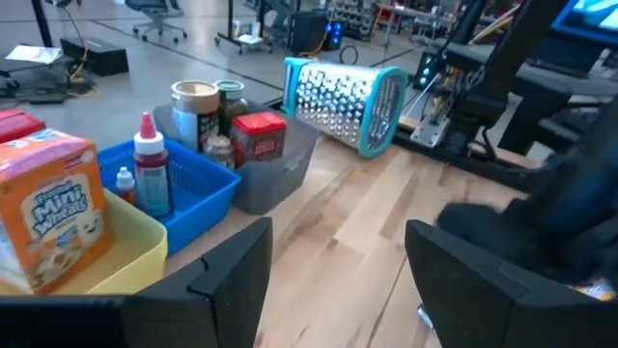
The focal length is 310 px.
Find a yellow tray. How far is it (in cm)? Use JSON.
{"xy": [127, 270], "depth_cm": 22.5}
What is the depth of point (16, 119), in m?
0.252
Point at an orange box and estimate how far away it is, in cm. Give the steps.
Location: (54, 230)
Edges: (56, 130), (56, 287)
Apparent size = 287 - 130 = 157 px
True size: about 13.3 cm
Distance = focal length * true size / apparent size = 310 * 13.3 / 157 = 26.3 cm
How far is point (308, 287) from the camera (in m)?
0.316
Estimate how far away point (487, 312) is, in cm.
6.5
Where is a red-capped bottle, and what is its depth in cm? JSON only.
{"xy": [153, 178], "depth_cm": 32.9}
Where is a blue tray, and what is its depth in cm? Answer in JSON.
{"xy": [205, 184], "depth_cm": 38.1}
